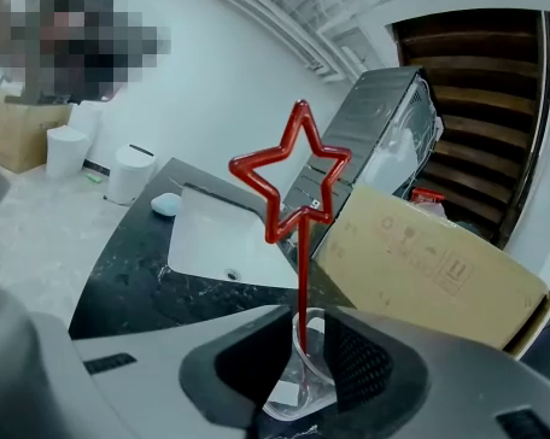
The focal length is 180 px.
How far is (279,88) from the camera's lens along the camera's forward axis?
235.9 cm

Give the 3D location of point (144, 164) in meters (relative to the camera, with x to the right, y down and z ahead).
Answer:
(-1.489, -0.595, 1.856)

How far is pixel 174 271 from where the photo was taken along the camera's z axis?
0.838 ft

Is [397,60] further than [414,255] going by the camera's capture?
Yes

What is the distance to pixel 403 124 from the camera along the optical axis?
78.0 centimetres

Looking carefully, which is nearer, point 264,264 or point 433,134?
point 264,264

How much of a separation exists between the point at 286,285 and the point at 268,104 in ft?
9.011

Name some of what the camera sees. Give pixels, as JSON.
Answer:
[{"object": "star stick", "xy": [302, 273]}, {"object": "clear cup", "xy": [292, 391]}]

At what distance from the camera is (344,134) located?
1014 mm

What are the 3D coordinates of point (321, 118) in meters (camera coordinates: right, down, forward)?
(0.734, -1.706, 2.759)

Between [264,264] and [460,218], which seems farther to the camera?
[460,218]

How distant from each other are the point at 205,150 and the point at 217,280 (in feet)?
8.518

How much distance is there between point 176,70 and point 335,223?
274.0cm

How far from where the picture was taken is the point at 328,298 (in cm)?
40.3

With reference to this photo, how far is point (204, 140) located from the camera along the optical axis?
7.908ft

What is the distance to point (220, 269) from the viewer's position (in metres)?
0.347

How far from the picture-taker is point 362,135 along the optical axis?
0.889m

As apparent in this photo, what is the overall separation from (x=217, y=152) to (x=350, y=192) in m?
2.234
